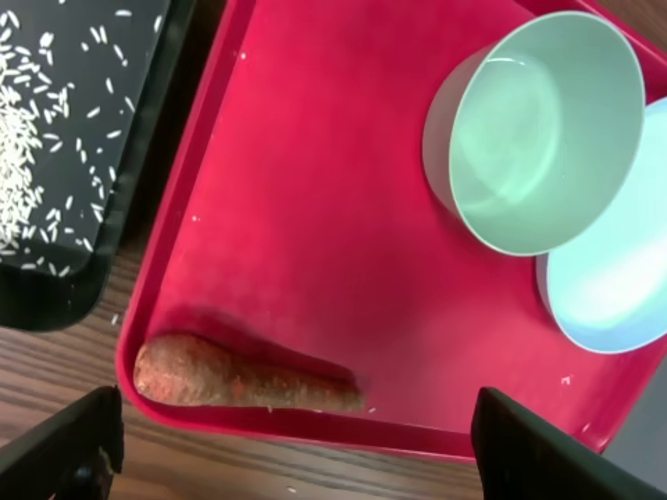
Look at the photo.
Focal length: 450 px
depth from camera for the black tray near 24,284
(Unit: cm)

20.0 centimeters

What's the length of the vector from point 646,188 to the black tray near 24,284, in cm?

39.3 centimeters

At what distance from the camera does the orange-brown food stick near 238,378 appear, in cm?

23.9 centimeters

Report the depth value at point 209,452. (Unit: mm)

279 millimeters

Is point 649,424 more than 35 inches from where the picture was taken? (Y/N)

N

